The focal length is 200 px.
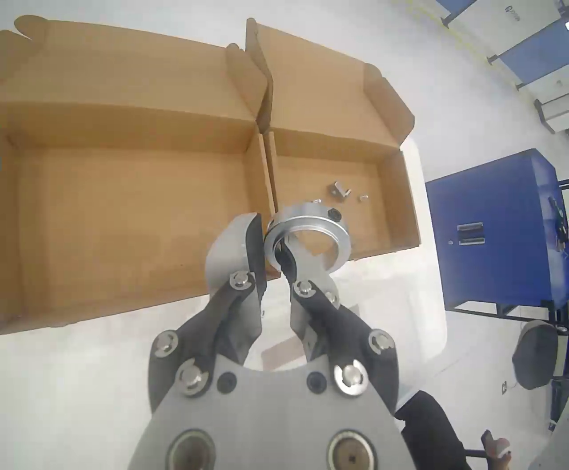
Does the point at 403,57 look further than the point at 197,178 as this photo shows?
Yes

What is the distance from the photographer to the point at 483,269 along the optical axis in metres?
0.797

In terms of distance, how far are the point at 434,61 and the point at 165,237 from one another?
3193 mm

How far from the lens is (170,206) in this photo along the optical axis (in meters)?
0.311

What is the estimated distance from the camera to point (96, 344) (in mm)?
251

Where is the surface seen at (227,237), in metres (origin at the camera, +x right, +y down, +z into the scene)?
(-0.025, 0.002, 0.109)

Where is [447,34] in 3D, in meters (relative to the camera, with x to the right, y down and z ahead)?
(2.028, -2.314, 2.314)

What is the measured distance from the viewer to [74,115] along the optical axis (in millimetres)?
234

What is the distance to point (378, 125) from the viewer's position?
44.8 cm

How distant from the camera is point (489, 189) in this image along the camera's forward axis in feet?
2.644

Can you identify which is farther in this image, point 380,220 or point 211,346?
point 380,220

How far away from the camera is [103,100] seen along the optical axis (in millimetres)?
232

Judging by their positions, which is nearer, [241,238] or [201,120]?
[241,238]

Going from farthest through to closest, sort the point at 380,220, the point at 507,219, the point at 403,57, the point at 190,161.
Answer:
1. the point at 403,57
2. the point at 507,219
3. the point at 380,220
4. the point at 190,161

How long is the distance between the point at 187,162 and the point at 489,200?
1118 mm

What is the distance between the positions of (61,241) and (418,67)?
2.896 metres

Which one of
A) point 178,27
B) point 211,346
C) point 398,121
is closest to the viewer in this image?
point 211,346

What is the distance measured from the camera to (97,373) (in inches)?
9.73

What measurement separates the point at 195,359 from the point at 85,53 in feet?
1.287

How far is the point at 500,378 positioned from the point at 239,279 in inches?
119.92

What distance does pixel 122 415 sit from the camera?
0.820ft

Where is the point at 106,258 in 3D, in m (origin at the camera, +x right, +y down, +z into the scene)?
(-0.223, 0.033, 0.265)

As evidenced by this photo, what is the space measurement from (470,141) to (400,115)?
95.92 inches
